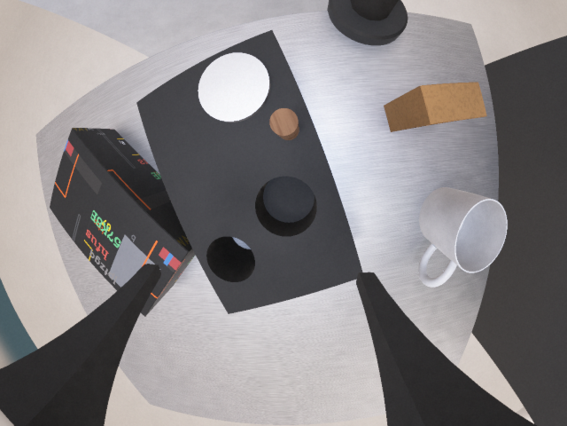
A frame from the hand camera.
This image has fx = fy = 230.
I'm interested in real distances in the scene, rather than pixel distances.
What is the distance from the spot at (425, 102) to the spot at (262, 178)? 0.135 metres
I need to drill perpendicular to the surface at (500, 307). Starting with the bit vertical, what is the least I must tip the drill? 90°
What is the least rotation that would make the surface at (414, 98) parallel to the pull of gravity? 0°
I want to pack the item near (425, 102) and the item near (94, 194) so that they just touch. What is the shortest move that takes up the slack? 0.219 metres
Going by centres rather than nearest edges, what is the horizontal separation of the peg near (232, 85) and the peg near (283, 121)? 0.052 metres
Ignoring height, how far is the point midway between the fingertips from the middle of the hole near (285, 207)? 0.014 metres
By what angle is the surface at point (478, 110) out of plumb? 90°
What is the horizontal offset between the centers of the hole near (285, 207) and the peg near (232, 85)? 0.098 metres
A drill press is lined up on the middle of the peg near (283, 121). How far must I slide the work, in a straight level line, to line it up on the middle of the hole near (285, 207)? 0.057 metres
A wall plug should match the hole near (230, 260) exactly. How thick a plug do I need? 0.043 metres
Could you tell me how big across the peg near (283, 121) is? 0.015 metres
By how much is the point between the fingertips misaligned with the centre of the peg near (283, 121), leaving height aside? 0.069 metres
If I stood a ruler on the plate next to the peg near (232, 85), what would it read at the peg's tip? 0.007 metres
